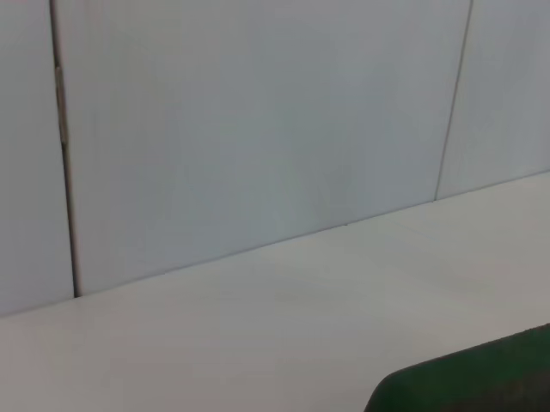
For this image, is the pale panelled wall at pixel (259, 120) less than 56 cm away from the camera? Yes
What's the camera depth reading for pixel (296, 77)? Pixel (296, 77) appears at a camera distance of 40.8 cm.
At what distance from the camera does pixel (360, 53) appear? The depth at pixel (360, 53) is 43.9 cm.
